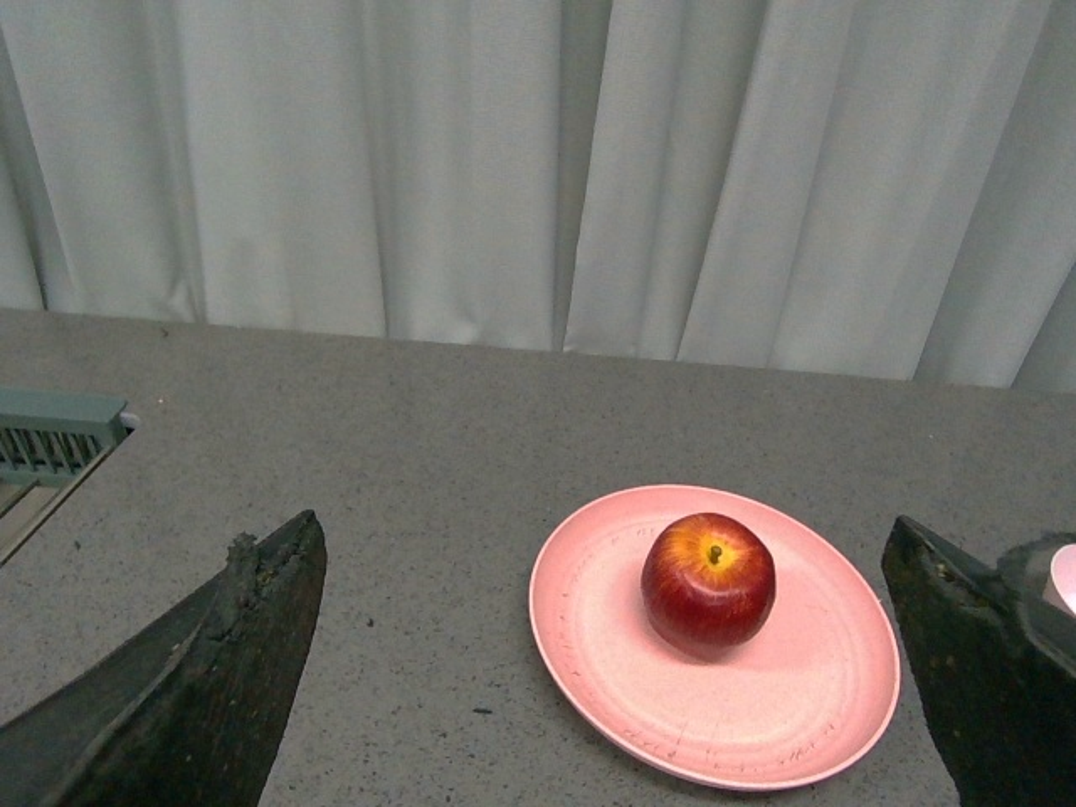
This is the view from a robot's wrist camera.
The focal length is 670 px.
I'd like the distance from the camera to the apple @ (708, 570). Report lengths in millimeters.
The camera is 386 millimeters from the apple @ (708, 570).
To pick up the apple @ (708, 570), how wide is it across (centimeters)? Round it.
Close to 8 centimeters.
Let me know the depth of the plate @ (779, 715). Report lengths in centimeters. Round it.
38 centimeters, roughly.
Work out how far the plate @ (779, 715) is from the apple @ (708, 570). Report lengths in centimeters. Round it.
Looks like 9 centimeters.
